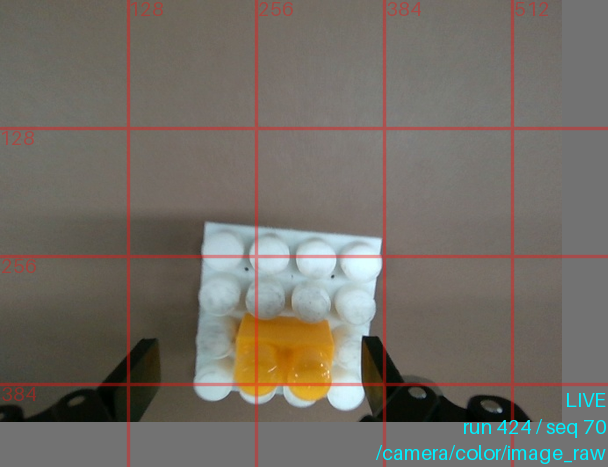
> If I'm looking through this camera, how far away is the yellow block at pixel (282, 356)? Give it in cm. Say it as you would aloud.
Nineteen centimetres.
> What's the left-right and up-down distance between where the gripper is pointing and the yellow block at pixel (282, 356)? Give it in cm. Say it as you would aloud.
Right: one centimetre; down: two centimetres.
